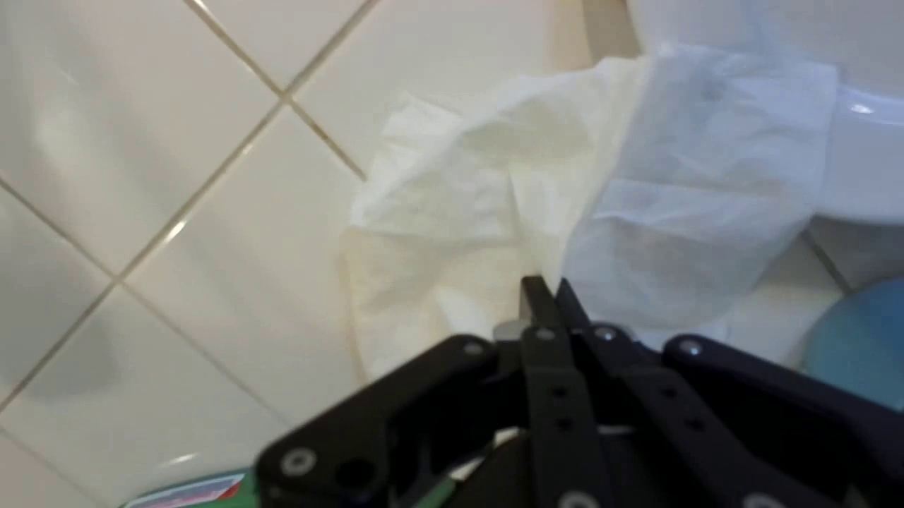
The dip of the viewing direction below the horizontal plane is 70°.
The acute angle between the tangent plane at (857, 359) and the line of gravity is 10°.
